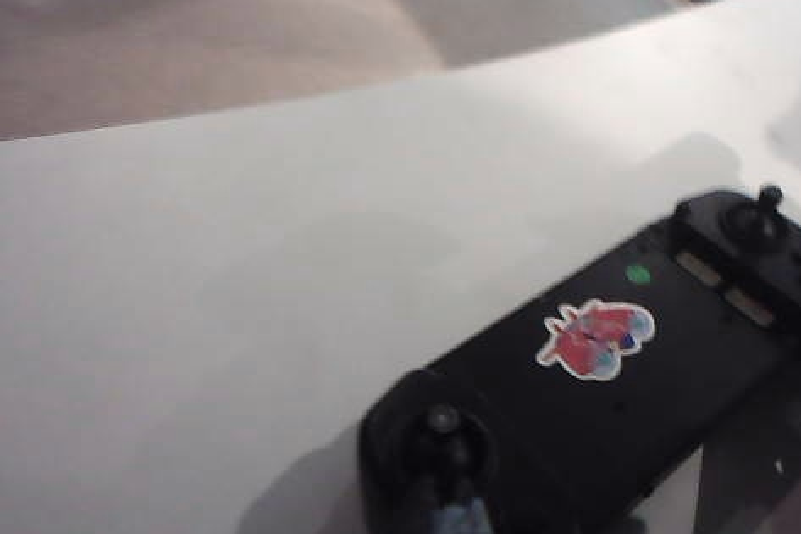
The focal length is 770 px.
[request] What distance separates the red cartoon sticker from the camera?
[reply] 28.7 cm.
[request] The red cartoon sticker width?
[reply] 3.5 cm.
